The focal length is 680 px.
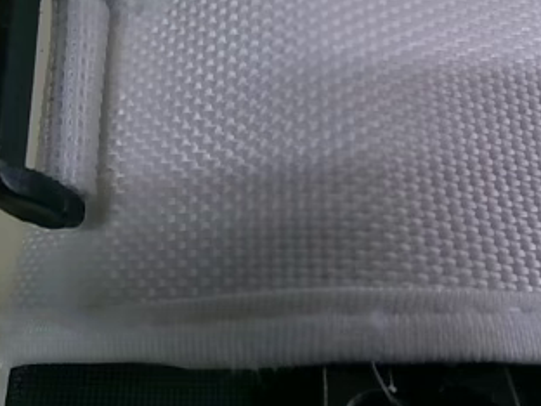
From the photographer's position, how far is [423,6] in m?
0.075

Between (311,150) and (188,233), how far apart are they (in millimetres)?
16

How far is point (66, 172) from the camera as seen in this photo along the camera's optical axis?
0.078 meters

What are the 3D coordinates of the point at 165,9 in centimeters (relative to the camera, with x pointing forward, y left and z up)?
(8.2, 1.3, 2.3)

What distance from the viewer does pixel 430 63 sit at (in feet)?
0.240

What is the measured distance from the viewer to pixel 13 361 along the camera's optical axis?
88mm

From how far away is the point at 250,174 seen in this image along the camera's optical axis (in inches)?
2.85

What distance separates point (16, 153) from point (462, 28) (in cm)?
5.0

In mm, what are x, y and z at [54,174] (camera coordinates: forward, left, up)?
(77, 24, 3)

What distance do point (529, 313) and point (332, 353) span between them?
2.0 centimetres

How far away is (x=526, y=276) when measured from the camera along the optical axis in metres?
0.066

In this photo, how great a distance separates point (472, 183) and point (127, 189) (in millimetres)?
38

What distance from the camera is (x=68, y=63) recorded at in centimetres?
8.0

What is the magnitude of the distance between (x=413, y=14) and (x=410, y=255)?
0.028 meters

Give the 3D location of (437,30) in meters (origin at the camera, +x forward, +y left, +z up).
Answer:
(0.074, -0.019, 0.019)

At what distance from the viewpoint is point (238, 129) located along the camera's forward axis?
7.4 cm

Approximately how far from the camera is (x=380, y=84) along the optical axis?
0.238 feet
